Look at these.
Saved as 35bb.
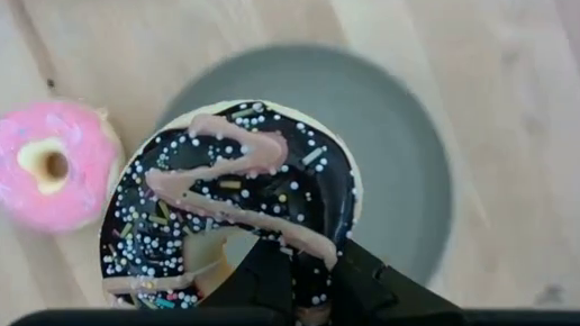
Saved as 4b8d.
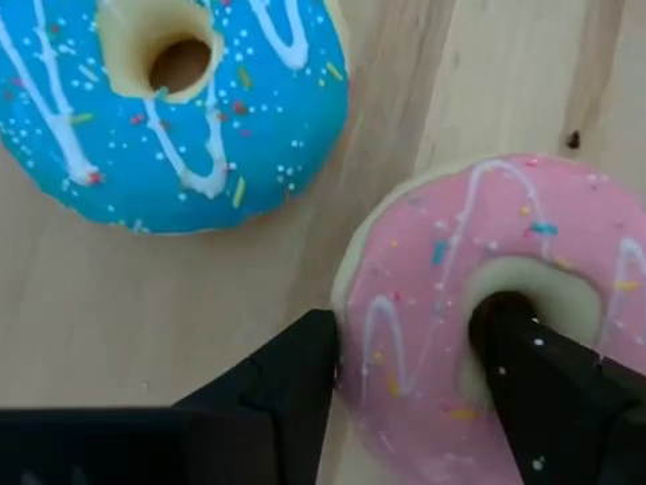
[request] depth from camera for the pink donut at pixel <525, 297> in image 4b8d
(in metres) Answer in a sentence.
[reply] I'd say 0.092 metres.
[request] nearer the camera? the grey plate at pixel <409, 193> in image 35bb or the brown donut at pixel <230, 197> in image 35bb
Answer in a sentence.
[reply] It looks like the brown donut is nearer.
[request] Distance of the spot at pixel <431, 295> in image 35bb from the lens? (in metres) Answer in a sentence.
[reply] It's about 0.065 metres away.
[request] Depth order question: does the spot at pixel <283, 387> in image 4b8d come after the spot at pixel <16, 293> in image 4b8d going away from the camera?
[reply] Nope.
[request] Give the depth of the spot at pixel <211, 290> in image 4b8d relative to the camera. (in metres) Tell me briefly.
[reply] Depth: 0.120 metres.
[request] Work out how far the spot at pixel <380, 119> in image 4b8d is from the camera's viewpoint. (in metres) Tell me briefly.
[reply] Around 0.118 metres.
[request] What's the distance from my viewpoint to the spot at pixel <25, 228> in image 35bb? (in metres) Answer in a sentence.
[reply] That's 0.235 metres.
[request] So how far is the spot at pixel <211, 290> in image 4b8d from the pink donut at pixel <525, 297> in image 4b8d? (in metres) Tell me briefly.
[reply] 0.079 metres or so.
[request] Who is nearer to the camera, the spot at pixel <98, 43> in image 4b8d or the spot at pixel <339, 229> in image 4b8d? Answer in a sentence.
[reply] That would be the spot at pixel <98, 43> in image 4b8d.
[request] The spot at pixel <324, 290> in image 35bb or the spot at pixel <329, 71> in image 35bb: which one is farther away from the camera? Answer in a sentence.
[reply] The spot at pixel <329, 71> in image 35bb is the farther one.
